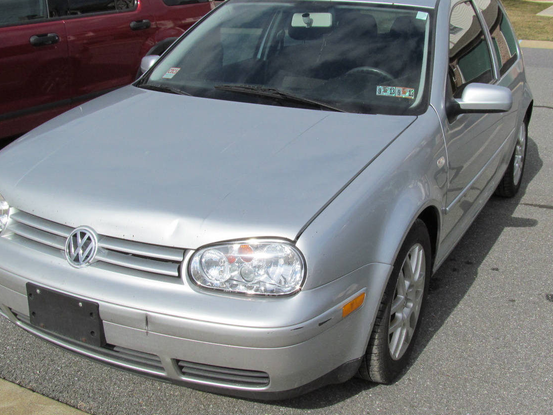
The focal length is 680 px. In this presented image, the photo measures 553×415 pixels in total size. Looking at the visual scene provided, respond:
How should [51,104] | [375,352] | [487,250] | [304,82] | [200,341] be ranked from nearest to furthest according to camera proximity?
[200,341], [375,352], [304,82], [487,250], [51,104]

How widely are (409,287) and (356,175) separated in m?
0.67

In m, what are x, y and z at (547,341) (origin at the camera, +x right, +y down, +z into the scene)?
(1.35, 0.67, 3.40)

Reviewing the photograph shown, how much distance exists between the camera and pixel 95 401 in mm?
2920

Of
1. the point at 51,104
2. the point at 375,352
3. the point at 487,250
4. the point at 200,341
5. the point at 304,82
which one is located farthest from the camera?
the point at 51,104

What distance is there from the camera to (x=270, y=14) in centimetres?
410

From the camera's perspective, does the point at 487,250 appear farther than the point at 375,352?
Yes

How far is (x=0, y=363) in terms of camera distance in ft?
10.4

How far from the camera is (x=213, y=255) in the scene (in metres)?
2.39

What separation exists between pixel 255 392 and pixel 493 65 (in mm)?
2973

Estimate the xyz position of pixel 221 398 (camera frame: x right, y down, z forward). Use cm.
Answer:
(-24, 82, 295)

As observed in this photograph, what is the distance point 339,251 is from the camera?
2.42 meters

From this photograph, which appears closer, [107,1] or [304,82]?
[304,82]

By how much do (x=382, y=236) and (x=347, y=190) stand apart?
225 mm

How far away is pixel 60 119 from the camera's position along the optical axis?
3.52 meters

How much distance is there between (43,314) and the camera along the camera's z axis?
262 centimetres

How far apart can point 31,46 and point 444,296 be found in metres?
3.58

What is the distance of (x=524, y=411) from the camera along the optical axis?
9.40ft

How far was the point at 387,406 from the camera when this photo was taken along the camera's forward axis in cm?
289

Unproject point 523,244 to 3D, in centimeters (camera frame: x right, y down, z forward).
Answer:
(168, 25, 463)

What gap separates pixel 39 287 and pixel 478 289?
8.16ft

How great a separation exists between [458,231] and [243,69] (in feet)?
4.90
